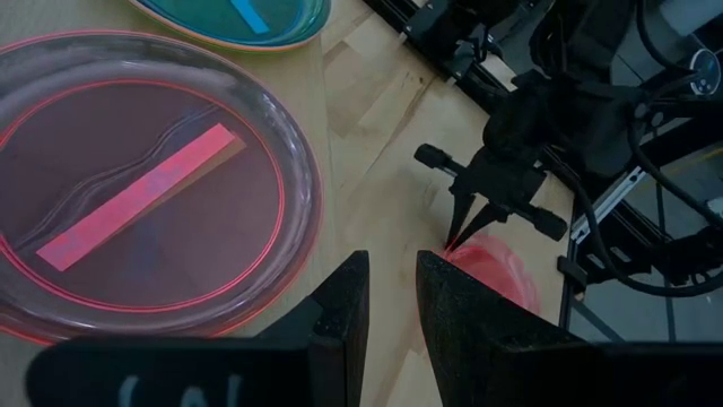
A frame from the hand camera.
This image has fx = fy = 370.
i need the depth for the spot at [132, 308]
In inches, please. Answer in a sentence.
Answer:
From where the picture was taken, the spot at [132, 308] is about 5.7 in away.
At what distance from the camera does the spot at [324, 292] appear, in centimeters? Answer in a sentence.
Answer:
Along the camera's viewing axis, the spot at [324, 292] is 7.7 cm out.
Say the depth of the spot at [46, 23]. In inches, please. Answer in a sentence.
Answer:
The camera is separated from the spot at [46, 23] by 7.1 in.
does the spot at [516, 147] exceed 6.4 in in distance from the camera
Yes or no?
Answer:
Yes
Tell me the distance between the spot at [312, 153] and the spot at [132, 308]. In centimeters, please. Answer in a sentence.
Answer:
From the spot at [312, 153] to the spot at [132, 308] it is 11.3 cm.
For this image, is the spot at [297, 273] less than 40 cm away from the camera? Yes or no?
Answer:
Yes
